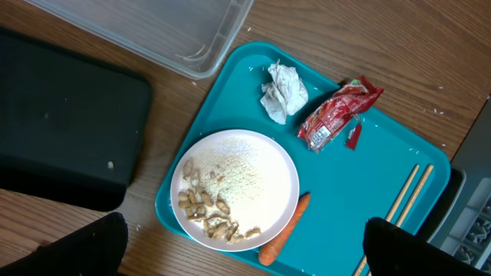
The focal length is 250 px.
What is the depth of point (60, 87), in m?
0.32
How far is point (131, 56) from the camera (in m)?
0.33
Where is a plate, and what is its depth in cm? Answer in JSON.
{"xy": [235, 142], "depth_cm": 35.8}
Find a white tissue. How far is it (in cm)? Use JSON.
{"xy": [285, 98], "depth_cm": 32.7}
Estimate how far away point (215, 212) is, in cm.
37.1
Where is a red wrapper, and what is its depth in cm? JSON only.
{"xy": [354, 99], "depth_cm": 35.1}
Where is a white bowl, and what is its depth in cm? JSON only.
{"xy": [278, 165], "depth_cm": 37.0}
